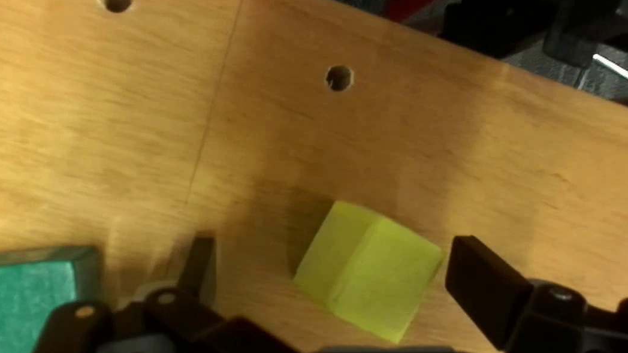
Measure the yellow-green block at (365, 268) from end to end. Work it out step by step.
Real span ≈ 4.1 cm
Edge pixels: (312, 241), (422, 297)
Span in pixels = √((422 - 312)² + (297 - 241)²) = 123 px
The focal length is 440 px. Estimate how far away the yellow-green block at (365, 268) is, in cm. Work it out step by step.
Depth = focal length · real span / span in pixels = 440 · 4.1 / 123 = 14.7 cm
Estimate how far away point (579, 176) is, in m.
0.17
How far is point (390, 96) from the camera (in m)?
0.16
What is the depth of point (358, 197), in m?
0.16
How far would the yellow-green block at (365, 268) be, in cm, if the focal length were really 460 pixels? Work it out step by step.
Depth = focal length · real span / span in pixels = 460 · 4.1 / 123 = 15.3 cm
